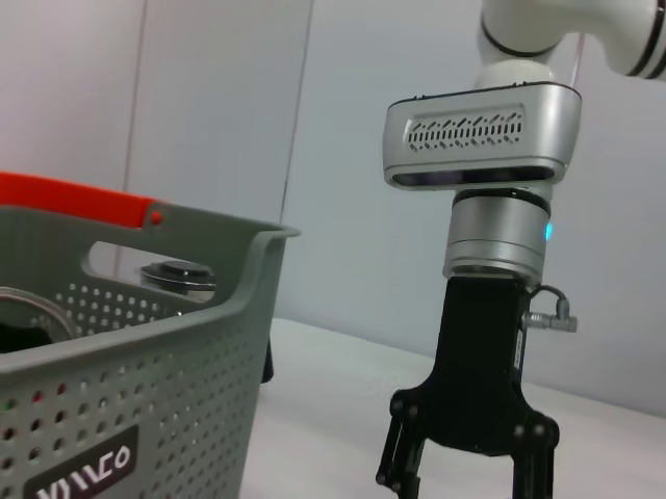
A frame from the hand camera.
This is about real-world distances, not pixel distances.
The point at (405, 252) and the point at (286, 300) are 8.3 inches apart.
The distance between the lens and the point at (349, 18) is 37.9 inches.
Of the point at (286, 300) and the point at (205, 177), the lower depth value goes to the point at (205, 177).
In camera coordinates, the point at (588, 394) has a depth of 33.8 inches.
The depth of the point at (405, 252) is 37.3 inches.
